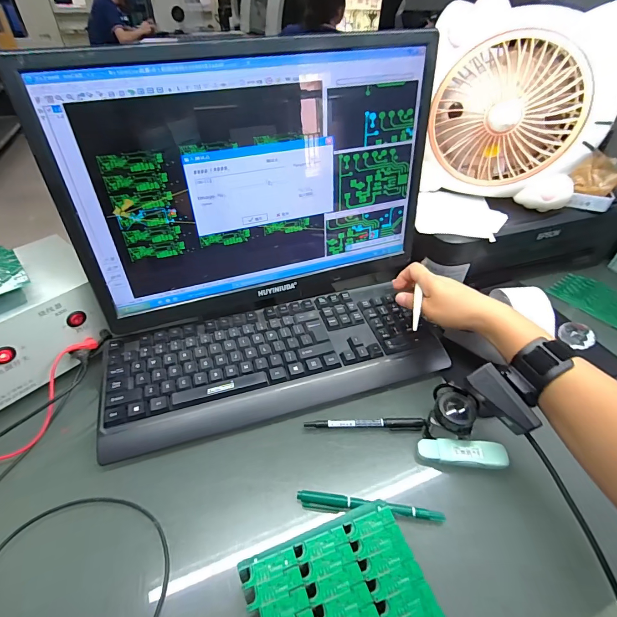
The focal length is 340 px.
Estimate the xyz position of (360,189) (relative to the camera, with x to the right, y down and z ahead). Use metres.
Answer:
(0.068, -0.159, 0.456)

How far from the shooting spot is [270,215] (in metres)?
0.428

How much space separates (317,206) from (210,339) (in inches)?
8.89

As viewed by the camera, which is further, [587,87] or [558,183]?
[558,183]

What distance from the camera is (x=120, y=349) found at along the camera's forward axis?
0.442 meters

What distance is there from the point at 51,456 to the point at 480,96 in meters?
0.840

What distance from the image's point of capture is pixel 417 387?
455mm

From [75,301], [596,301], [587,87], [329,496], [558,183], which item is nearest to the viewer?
[329,496]

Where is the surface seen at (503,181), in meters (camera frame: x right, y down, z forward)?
(0.307, -0.203, 0.557)

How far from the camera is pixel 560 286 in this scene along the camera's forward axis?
62.6 centimetres

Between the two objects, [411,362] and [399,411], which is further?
[411,362]

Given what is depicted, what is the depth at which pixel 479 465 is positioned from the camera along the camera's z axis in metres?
0.376

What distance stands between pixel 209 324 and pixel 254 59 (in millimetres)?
318

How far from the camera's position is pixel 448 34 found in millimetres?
472

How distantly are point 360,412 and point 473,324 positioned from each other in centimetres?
16.1

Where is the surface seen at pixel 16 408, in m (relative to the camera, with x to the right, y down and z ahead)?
(-0.369, 0.126, 0.421)

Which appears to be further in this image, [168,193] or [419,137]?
[419,137]

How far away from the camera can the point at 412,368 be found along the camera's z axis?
0.469 meters

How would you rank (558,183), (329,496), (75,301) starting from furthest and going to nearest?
(558,183)
(75,301)
(329,496)

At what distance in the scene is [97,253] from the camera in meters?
0.373

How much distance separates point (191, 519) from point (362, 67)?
19.80 inches

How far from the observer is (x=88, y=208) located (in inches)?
13.67
